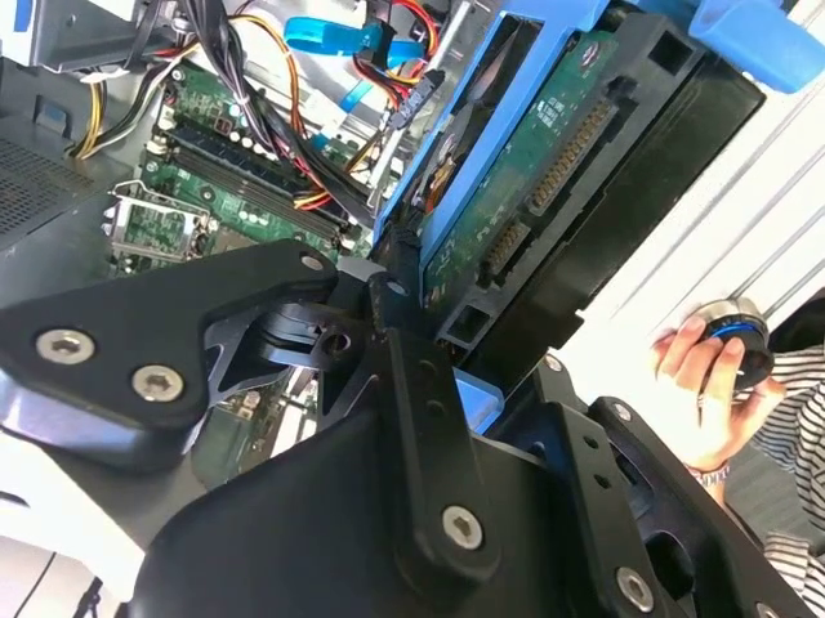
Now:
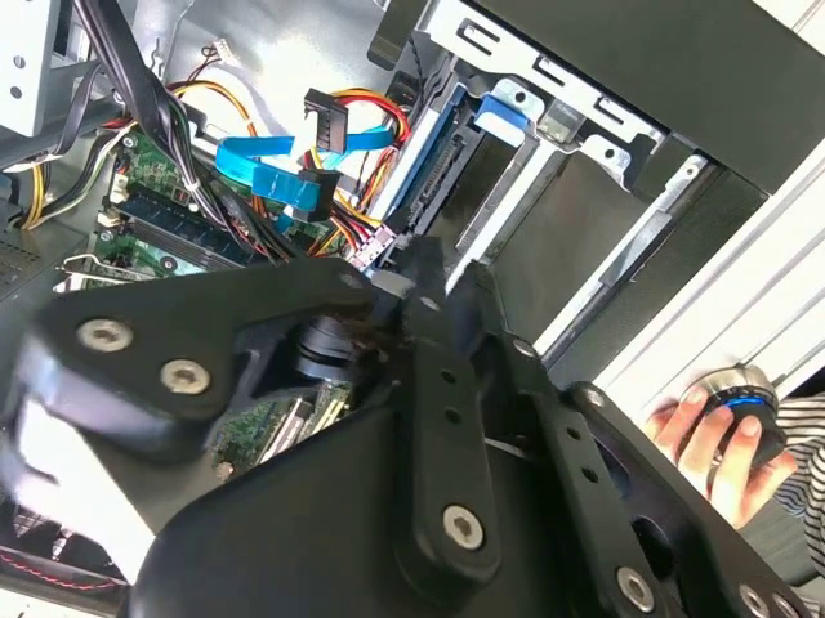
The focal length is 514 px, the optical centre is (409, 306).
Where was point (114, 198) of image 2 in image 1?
[163, 125]
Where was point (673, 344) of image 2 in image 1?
[671, 276]
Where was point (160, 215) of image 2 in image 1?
[204, 143]
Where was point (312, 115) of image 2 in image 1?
[363, 12]
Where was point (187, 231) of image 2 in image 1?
[228, 157]
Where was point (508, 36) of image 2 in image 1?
out of view
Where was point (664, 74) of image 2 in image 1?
out of view
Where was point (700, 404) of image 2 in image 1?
[697, 334]
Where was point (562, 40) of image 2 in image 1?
out of view
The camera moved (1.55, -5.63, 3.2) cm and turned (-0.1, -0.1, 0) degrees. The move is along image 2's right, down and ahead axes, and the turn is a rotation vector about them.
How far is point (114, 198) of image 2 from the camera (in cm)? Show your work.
Match in image 1: (163, 125)
Lens distortion: small
Corrected for the turn = (163, 125) rotated by (0.1, 0.1, 0) degrees = (164, 124)
Parallax in y = 124 - 198 = -74 px
Pixels from centre = 124 - 306 = -182 px
Depth = (focal length * move down - pixels from centre * move ahead) / parallax = (514 * (-5.63) - (-182) * 3.2) / (-74) = (-2893.82 - (-582.4)) / (-74) = -2311.42 / (-74) = 31.2 cm
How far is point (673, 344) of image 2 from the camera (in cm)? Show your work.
Match in image 1: (671, 276)
Lens distortion: small
Corrected for the turn = (671, 276) rotated by (0.1, 0.1, 0) degrees = (672, 275)
Parallax in y = 275 - 344 = -69 px
Pixels from centre = 275 - 306 = -31 px
Depth = (focal length * move down - pixels from centre * move ahead) / parallax = (514 * (-5.63) - (-31) * 3.2) / (-69) = (-2893.82 - (-99.2)) / (-69) = -2794.62 / (-69) = 40.5 cm
